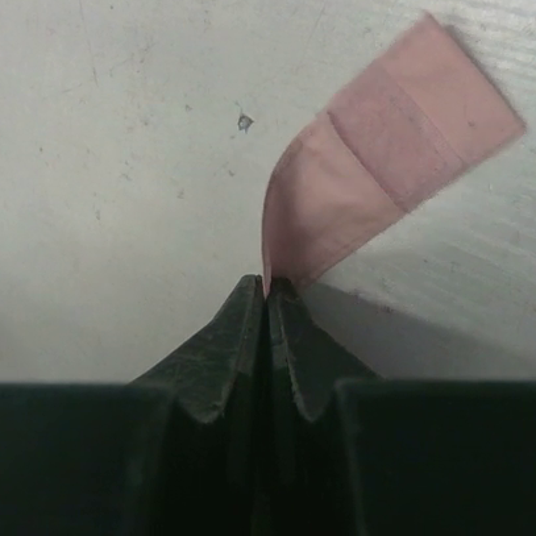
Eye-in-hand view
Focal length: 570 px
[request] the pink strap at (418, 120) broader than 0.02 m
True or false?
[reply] true
